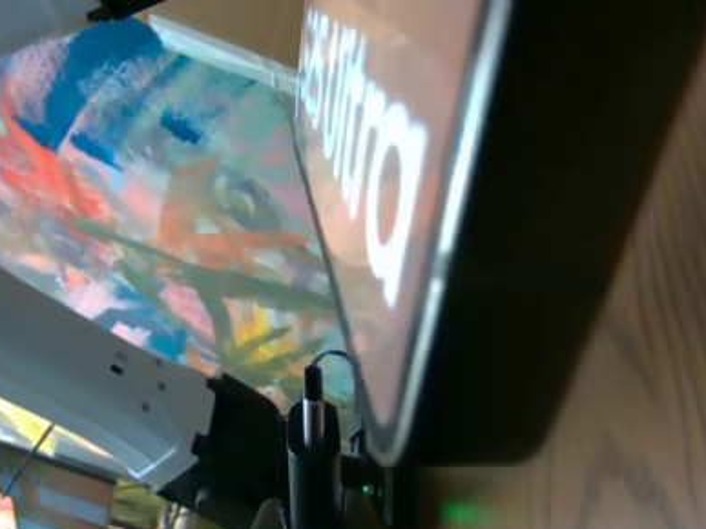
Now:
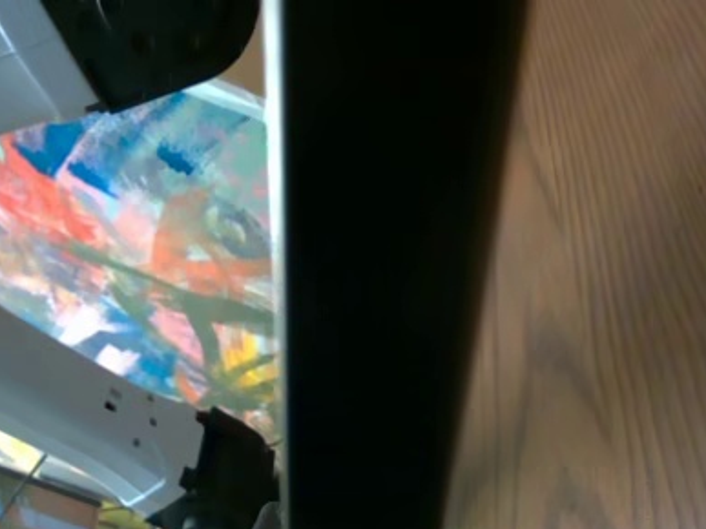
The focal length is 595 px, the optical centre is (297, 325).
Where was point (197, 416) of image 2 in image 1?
[208, 383]
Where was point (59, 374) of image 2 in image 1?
[62, 337]
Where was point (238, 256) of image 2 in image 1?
[247, 227]
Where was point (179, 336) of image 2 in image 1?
[190, 312]
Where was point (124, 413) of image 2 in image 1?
[132, 376]
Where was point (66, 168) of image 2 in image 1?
[69, 141]
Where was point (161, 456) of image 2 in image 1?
[171, 422]
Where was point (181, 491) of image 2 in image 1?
[193, 459]
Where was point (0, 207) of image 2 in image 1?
[4, 183]
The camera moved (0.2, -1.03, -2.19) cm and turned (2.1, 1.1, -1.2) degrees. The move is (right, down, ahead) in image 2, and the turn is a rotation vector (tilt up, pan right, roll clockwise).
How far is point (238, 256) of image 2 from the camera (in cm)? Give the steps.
Same point in image 1: (247, 227)
Lens distortion: small
With the camera's turn undone = (247, 227) rotated by (-2.1, -1.1, 1.2) degrees = (238, 248)
Parallax in y = 248 - 256 = -8 px, too small to triangulate
Estimated depth ~ 103.7 cm
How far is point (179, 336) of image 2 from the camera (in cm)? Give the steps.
Same point in image 1: (190, 312)
Lens distortion: small
With the camera's turn undone = (190, 312) rotated by (-2.1, -1.1, 1.2) degrees = (178, 331)
Parallax in y = 331 - 336 = -5 px, too small to triangulate
Estimated depth ~ 124.1 cm
